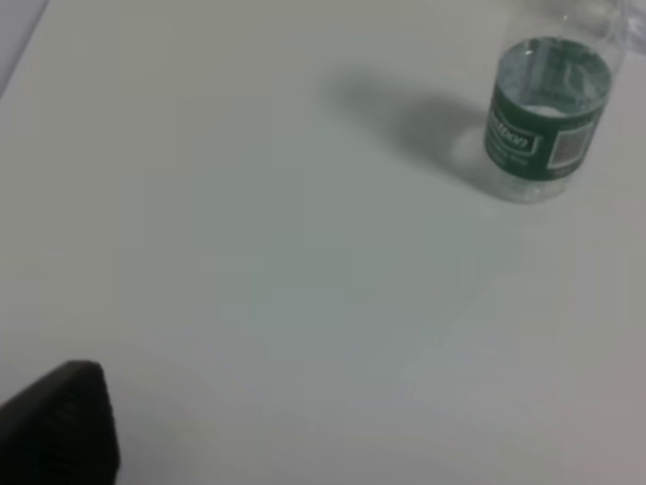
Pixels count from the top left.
camera depth of the point at <460, 328> - 37.9 centimetres
the point at <139, 201> → the point at <634, 162> length - 30.8 centimetres
camera-to-point at <222, 124> distance - 48.5 centimetres
